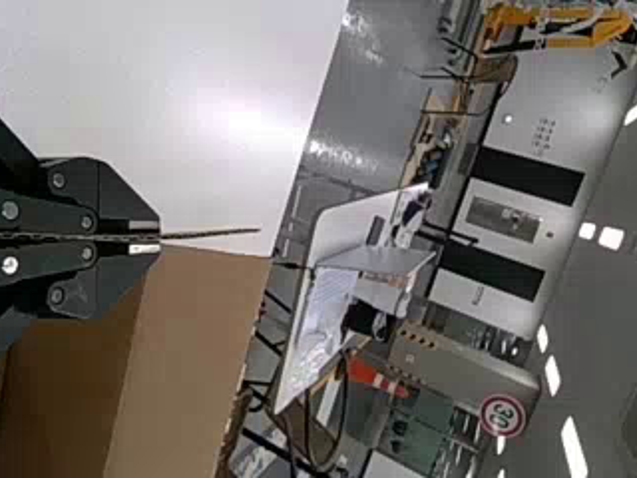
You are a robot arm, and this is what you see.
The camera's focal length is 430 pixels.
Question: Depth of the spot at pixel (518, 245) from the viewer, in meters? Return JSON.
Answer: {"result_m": 9.225}

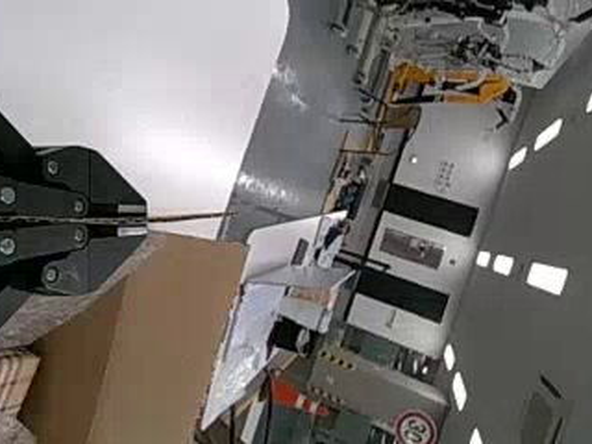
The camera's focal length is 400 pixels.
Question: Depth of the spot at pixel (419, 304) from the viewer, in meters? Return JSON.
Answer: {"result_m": 9.682}

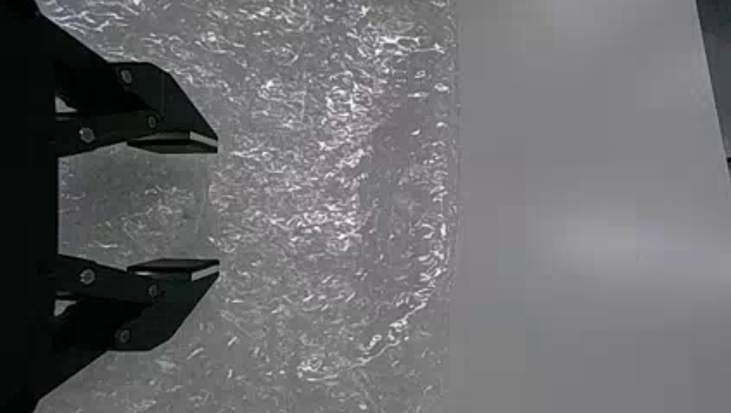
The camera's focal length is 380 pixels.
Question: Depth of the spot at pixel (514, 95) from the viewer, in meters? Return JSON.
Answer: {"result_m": 0.283}

